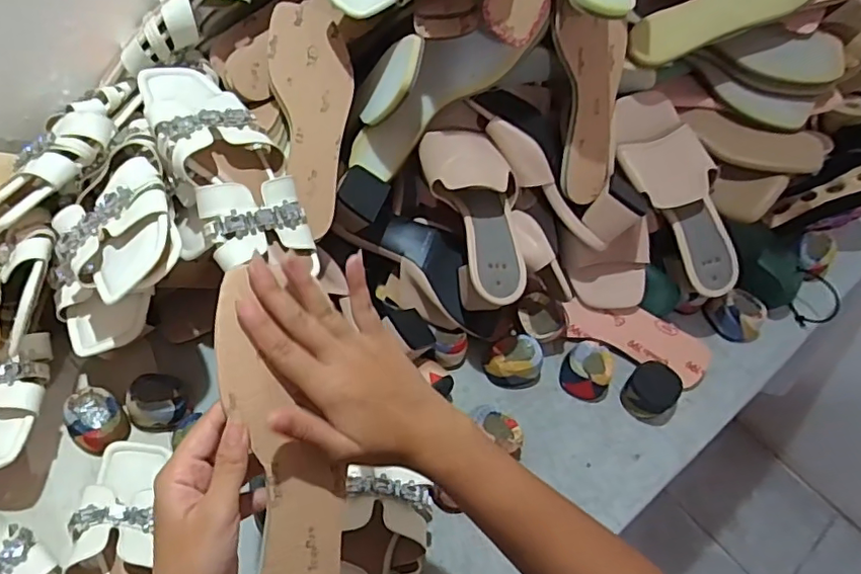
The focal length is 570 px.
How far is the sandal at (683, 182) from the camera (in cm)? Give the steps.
Edges: (623, 96), (735, 286)
Physical span ≈ 24.2 cm
Span in the image = √((735 - 623)² + (286 - 96)²) = 221 px
Distance = focal length × physical span / span in the image = 570 × 24.2 / 221 = 62.4 cm
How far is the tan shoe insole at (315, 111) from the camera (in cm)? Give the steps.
Edges: (284, 1), (325, 234)
Physical span ≈ 23.7 cm
Span in the image = √((325 - 284)² + (234 - 1)²) = 237 px
Distance = focal length × physical span / span in the image = 570 × 23.7 / 237 = 57.0 cm
